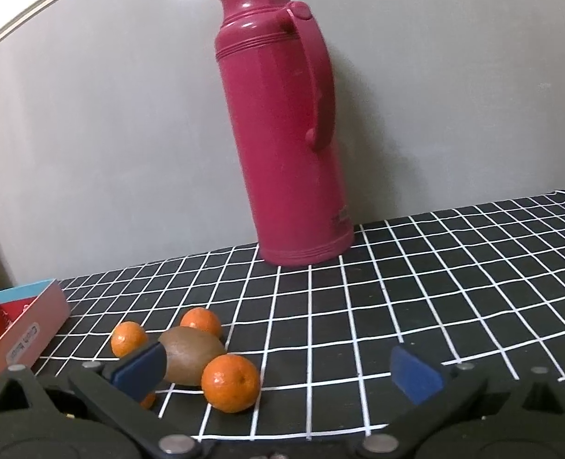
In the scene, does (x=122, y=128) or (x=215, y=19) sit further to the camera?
(x=122, y=128)

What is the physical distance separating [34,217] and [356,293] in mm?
635

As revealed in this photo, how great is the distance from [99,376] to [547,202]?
2.049 feet

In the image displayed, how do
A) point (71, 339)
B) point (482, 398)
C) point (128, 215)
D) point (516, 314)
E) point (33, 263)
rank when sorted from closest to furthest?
point (482, 398) → point (516, 314) → point (71, 339) → point (128, 215) → point (33, 263)

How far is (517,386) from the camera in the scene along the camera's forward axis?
65 mm

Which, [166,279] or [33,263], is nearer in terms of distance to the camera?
[166,279]

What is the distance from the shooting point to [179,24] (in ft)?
1.47

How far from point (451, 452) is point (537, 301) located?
0.968 ft

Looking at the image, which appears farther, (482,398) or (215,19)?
(215,19)

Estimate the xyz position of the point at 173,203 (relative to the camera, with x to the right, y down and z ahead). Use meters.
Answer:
(-0.177, -0.045, 0.545)

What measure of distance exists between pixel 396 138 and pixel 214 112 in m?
0.28

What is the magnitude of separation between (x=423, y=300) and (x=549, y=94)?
1.556 feet

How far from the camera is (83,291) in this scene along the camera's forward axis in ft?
1.61

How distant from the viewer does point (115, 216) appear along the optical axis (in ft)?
1.84

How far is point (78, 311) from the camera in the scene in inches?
16.70

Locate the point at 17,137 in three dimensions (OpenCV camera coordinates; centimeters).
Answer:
(-52.0, -19.7, 51.7)

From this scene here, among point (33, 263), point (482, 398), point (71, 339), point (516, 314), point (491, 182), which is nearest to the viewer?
point (482, 398)

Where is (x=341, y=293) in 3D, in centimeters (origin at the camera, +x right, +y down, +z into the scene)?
(6.1, 6.6, 34.9)

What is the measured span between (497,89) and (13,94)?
871 millimetres

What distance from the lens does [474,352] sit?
0.23m

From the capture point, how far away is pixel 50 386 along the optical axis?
2.71 inches

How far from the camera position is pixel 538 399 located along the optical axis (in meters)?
0.06

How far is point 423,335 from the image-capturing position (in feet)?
0.85
